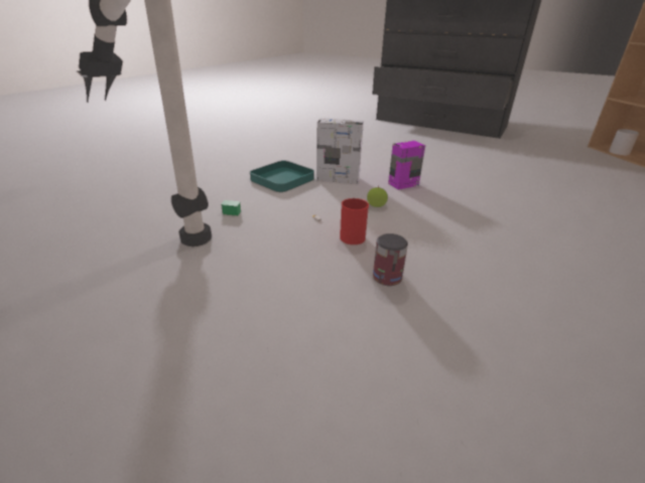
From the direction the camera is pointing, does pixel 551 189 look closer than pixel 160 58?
No

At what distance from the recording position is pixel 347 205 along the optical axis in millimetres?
1078

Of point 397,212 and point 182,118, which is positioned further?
point 397,212

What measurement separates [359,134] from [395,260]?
64.1cm

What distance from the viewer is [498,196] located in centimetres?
136.7

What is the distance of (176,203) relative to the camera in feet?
3.250

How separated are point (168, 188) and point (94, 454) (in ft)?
3.247

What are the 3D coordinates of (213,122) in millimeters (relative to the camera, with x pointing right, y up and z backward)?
(-634, 693, -2182)

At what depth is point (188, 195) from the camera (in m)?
0.981

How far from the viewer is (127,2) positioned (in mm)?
909

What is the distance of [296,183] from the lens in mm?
1398

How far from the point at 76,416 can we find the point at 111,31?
990 mm

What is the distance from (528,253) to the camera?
1.049m

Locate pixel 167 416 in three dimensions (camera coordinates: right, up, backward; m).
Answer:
(-0.252, -0.285, -0.613)

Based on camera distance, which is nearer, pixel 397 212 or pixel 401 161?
pixel 397 212

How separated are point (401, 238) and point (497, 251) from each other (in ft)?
1.141

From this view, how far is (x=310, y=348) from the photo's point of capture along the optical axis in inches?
29.12
